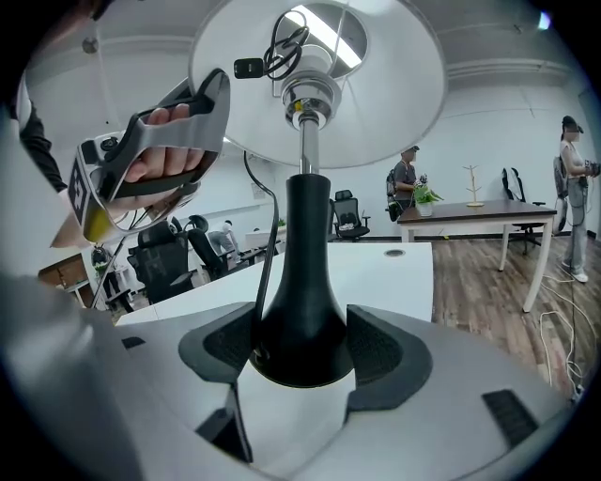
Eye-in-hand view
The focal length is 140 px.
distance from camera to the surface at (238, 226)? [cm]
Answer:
435.6 cm
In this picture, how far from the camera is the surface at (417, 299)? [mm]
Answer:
200 mm
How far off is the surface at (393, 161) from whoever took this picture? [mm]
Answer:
2325 mm
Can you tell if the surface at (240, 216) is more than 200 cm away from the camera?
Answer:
Yes
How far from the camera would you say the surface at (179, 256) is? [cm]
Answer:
93.9 cm
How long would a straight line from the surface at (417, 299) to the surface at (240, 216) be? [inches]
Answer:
188.2 in
